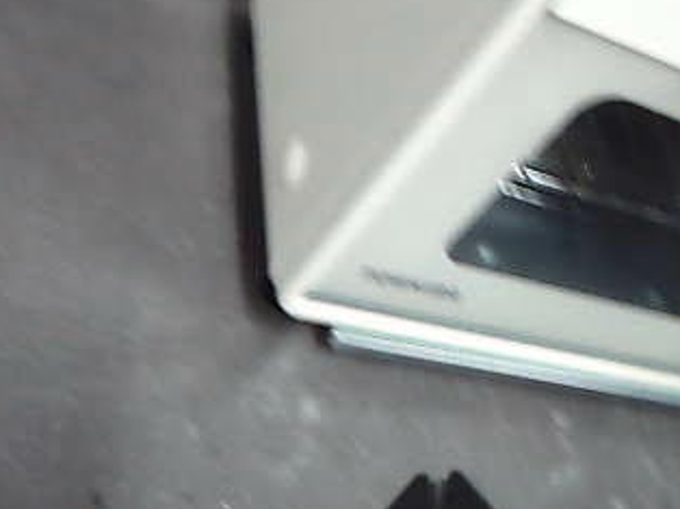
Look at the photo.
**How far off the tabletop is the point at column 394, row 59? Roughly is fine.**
122 mm

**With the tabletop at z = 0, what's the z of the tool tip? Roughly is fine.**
191 mm

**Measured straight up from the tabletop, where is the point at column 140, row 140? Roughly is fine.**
0 mm

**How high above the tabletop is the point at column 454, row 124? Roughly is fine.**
131 mm

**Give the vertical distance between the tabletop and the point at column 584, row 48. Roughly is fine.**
171 mm

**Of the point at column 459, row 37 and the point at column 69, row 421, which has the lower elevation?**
the point at column 69, row 421

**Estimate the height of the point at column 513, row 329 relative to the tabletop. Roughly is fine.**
40 mm

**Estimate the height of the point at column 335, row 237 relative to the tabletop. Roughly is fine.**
70 mm

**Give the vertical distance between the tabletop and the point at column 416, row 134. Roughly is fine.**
122 mm

